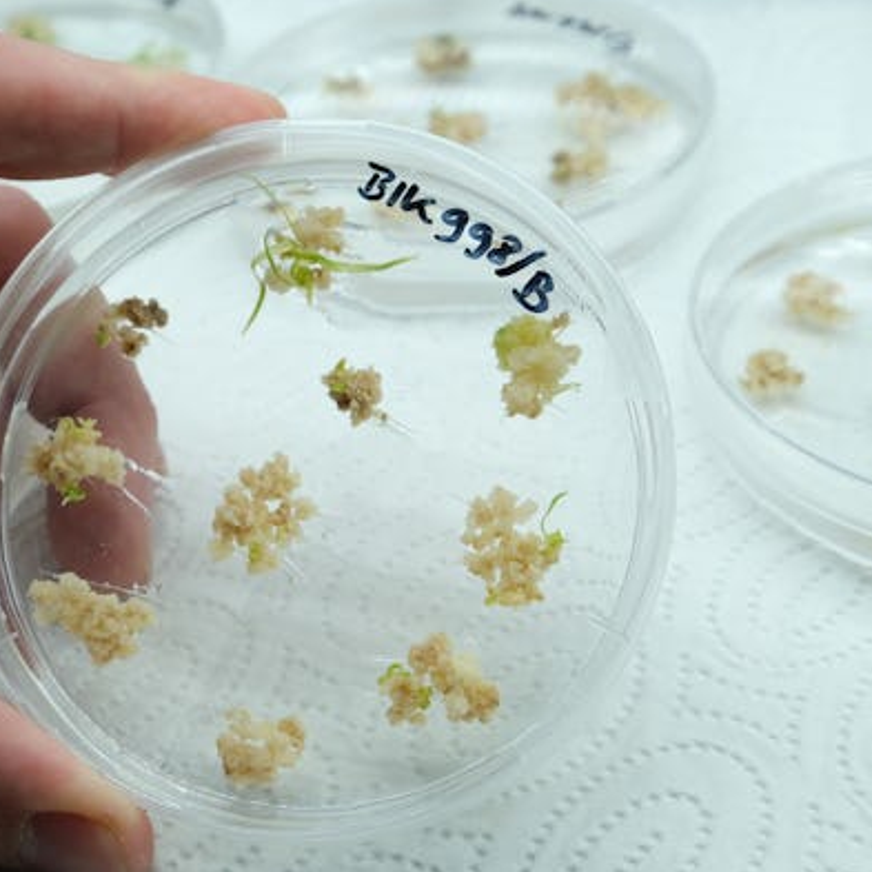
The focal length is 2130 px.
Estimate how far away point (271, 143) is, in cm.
25.6
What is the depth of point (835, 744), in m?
0.249
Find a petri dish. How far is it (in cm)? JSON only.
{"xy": [311, 480], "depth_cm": 26.9}
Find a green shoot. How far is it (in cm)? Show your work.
Position in the image: (302, 254)
Edge pixels: (251, 269), (409, 256)
Size in pixels = sqrt((409 - 251)^2 + (269 - 256)^2) = 159 px
Physical size: about 2.0 cm
Depth = focal length * physical size / size in pixels = 2130 * 2.0 / 159 = 26.8 cm
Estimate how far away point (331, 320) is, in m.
0.273
